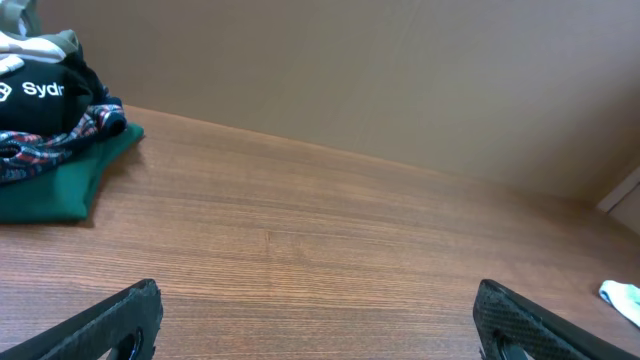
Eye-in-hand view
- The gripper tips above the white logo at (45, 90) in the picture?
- no
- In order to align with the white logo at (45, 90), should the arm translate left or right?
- left
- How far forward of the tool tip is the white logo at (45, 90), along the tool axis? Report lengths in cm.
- 22.8 centimetres
